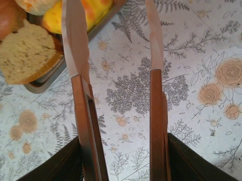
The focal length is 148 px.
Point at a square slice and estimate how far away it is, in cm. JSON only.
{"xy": [26, 54], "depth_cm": 25.2}
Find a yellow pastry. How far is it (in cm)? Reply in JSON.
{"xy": [97, 11], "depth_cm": 21.8}
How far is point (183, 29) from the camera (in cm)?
21.6
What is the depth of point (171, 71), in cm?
22.4
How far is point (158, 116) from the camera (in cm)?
8.0
